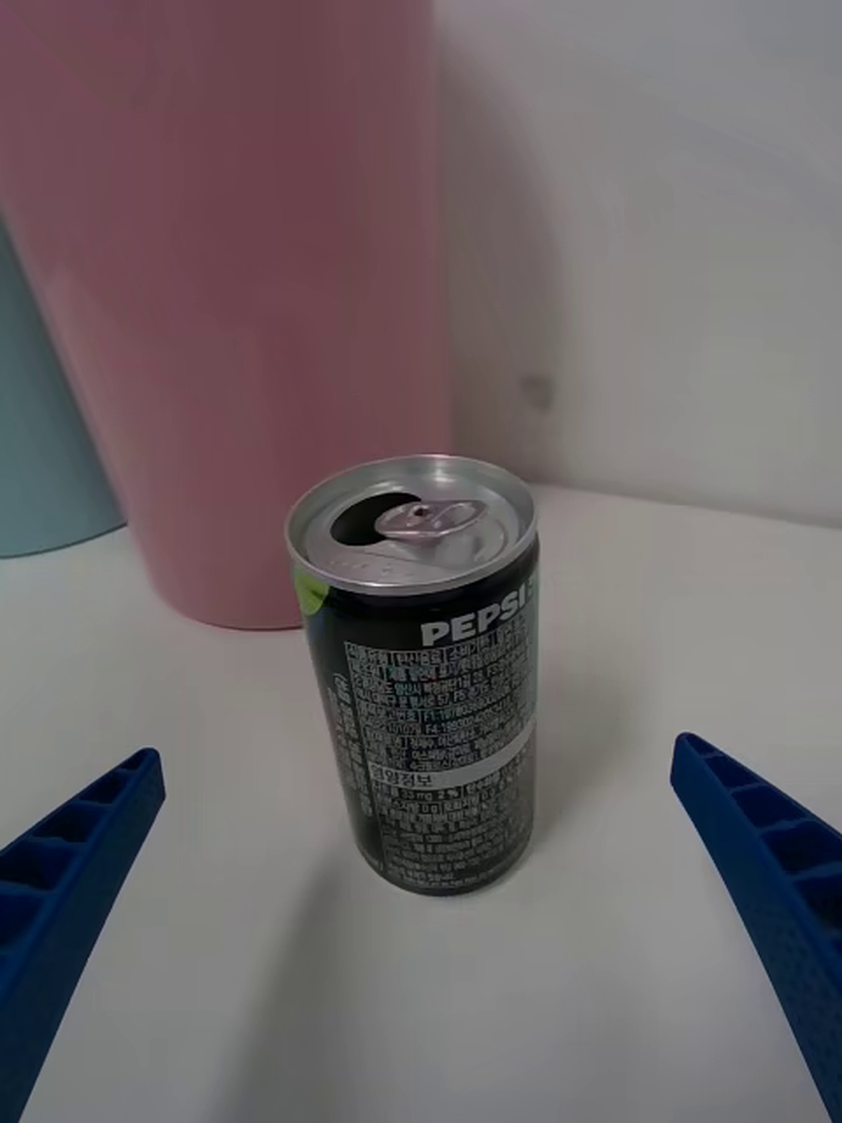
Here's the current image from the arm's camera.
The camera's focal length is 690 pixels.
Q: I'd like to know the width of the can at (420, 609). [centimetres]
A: ~4.8 centimetres
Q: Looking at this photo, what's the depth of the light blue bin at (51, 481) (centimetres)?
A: ~32.9 centimetres
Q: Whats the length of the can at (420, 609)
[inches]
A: ~4.4 inches
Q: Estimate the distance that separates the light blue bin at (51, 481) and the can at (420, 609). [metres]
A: ~0.271 metres
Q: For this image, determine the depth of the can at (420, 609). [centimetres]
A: ~12.7 centimetres
